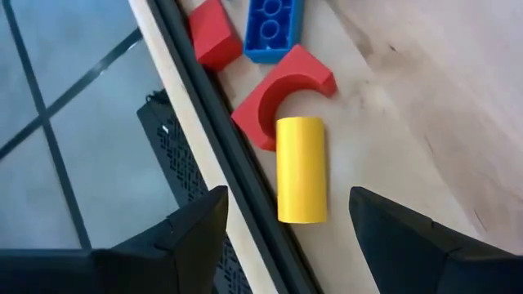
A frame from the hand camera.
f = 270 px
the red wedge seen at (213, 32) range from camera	184 millimeters
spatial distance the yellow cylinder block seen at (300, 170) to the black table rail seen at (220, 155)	58 millimeters
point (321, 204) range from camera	151 millimeters
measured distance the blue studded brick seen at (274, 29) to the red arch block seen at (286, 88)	41 millimeters
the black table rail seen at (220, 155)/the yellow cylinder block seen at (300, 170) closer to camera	The yellow cylinder block
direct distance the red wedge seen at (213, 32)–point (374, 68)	111 millimeters
